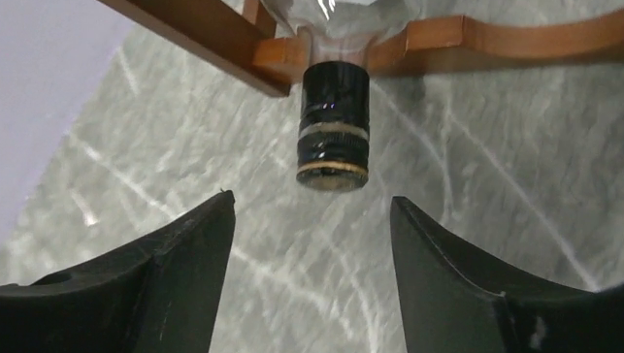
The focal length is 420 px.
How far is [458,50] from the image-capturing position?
0.189 meters

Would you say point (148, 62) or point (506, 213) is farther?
point (148, 62)

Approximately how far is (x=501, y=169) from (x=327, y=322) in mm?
124

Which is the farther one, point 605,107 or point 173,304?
point 605,107

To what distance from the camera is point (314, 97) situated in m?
0.170

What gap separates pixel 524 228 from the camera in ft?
0.645

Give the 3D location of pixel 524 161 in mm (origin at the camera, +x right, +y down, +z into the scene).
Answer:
(104, -7, 201)

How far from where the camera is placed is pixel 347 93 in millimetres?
167

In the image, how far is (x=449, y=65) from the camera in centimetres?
21.2

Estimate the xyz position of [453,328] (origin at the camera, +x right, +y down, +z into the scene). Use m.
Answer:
(0.025, 0.026, 0.074)

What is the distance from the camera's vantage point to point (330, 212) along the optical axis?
9.77 inches

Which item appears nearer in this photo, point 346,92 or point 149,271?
point 149,271

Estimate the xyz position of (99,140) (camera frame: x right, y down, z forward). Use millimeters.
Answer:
(-184, -32, 368)

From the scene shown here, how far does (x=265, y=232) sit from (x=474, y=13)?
0.584 ft

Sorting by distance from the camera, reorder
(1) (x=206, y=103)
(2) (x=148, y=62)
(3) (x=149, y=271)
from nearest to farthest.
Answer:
(3) (x=149, y=271) < (1) (x=206, y=103) < (2) (x=148, y=62)

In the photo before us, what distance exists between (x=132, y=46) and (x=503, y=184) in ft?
1.063

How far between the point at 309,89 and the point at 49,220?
0.321 meters

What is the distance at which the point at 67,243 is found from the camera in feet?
1.195

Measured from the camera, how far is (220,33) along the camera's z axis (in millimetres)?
218

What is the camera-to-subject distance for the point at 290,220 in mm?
261

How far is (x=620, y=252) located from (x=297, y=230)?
16.2 centimetres

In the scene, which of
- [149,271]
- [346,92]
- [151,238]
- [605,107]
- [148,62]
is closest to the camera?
[149,271]

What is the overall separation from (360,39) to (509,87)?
0.086m
